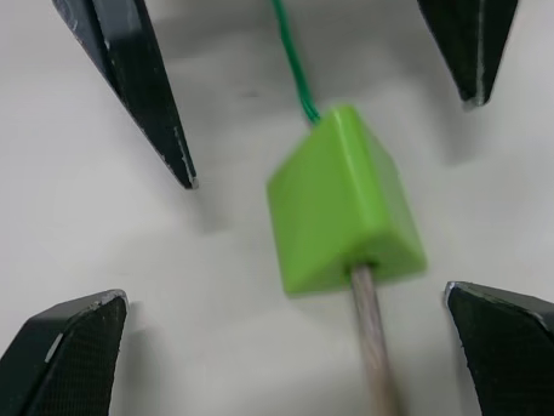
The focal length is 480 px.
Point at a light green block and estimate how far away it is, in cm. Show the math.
Position in the image: (341, 214)
Edges: (325, 115), (353, 265)
Apparent size = sqrt((353 - 325)^2 + (265 - 115)^2) = 153 px
Physical size: about 3.2 cm
Distance from the camera = focal length * physical size / apparent size = 480 * 3.2 / 153 = 10.0 cm
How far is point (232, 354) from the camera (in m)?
0.105
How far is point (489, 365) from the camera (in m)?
0.085
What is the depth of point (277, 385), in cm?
10.1
